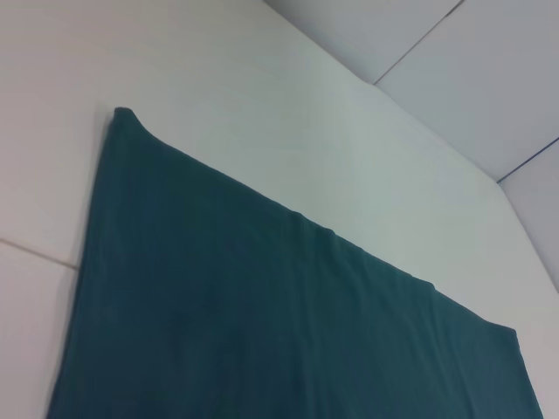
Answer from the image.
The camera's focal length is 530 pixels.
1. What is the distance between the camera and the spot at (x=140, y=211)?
0.348 metres
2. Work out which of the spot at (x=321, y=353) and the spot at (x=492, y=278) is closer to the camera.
the spot at (x=321, y=353)
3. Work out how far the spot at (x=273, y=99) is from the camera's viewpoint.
0.599 metres
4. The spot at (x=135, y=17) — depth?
0.502 metres
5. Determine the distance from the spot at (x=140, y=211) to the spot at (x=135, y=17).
0.243 metres
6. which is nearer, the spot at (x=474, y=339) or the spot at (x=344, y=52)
the spot at (x=474, y=339)
